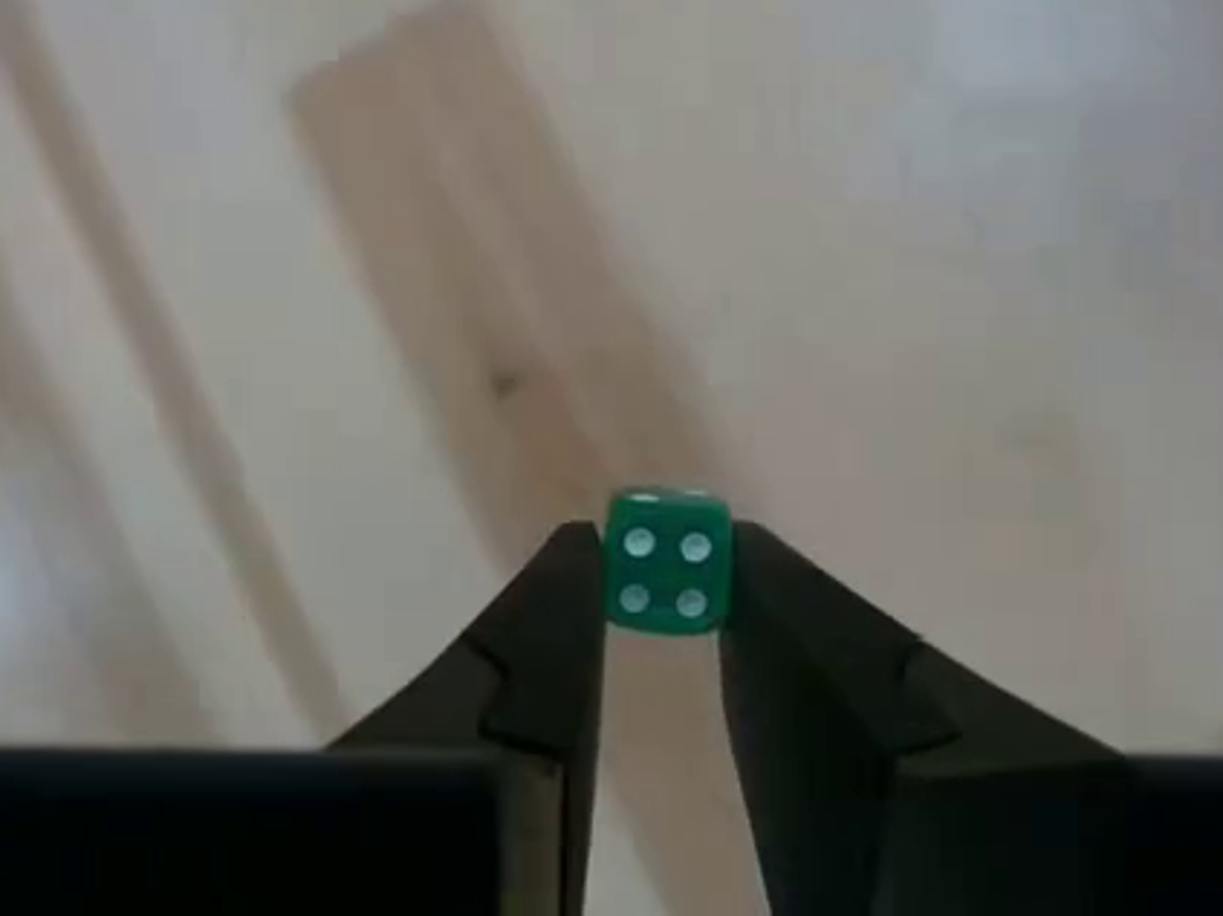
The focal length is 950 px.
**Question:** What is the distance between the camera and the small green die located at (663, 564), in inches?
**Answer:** Approximately 3.7 in.

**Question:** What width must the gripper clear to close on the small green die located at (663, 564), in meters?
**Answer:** Approximately 0.013 m.

